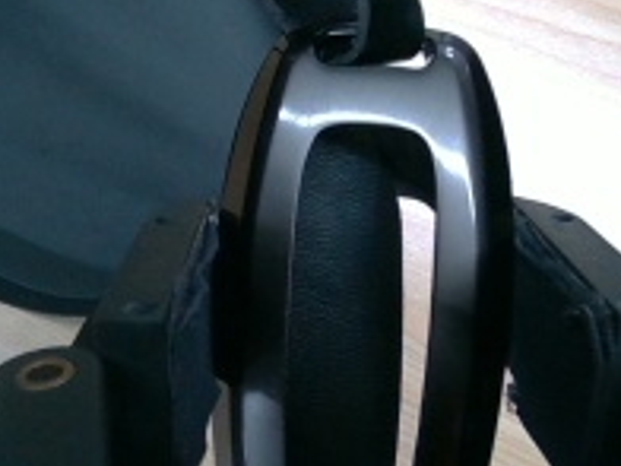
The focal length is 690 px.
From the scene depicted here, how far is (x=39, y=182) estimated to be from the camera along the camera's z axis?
0.258 metres

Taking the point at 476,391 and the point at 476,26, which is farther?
the point at 476,26

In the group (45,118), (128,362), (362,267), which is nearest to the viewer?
(128,362)

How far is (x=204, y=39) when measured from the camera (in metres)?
0.259

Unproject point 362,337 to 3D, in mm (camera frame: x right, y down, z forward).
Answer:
(7, 14, 94)

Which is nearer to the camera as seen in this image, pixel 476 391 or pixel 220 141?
pixel 476 391

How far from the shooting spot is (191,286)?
8.2cm

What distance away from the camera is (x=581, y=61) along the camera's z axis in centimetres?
26.8

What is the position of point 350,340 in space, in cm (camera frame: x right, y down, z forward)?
(0.5, 1.4, 9.4)

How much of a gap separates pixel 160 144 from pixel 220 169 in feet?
0.081

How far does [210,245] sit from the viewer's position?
3.57 inches

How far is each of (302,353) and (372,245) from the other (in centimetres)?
1.7

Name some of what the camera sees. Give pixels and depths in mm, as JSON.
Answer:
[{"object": "cup", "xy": [372, 324], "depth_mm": 94}]

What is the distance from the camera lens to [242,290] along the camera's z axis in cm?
9.3

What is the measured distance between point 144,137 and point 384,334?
7.37 inches

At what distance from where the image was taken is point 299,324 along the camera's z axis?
9.3 centimetres

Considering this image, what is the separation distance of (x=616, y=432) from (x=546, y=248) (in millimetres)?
24

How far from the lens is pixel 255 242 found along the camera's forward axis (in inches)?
3.60
